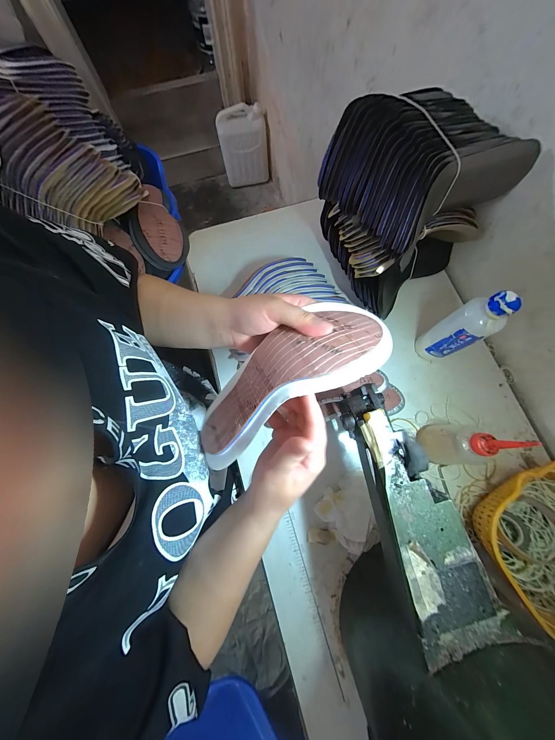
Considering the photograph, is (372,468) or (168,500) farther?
(372,468)

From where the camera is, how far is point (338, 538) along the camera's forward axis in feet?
1.290

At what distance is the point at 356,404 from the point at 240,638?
1261 millimetres

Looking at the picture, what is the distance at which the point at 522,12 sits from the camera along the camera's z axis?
0.288 m

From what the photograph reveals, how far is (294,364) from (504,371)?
18.58 inches

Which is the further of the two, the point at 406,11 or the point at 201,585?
the point at 406,11

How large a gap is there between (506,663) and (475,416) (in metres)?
0.329

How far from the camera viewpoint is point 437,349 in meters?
0.412

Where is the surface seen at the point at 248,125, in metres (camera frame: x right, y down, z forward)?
(-0.156, -1.315, 1.288)

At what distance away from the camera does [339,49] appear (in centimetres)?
59.0

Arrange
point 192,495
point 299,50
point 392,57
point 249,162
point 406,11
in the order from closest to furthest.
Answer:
point 192,495 → point 406,11 → point 392,57 → point 299,50 → point 249,162

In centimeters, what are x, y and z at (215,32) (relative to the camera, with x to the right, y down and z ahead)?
(-32.8, -177.3, 125.8)

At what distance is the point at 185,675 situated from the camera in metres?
0.216

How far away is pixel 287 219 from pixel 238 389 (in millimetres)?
486

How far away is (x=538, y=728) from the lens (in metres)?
0.156

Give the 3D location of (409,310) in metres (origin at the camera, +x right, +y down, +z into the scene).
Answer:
(0.278, -0.125, 0.503)

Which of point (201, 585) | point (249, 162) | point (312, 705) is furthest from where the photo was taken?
point (249, 162)

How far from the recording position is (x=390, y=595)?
0.995 ft

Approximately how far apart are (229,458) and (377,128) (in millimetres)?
423

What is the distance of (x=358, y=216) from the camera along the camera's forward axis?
13.09 inches

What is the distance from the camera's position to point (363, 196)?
31.6cm

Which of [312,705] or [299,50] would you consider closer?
[312,705]

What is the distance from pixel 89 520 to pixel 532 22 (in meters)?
0.682
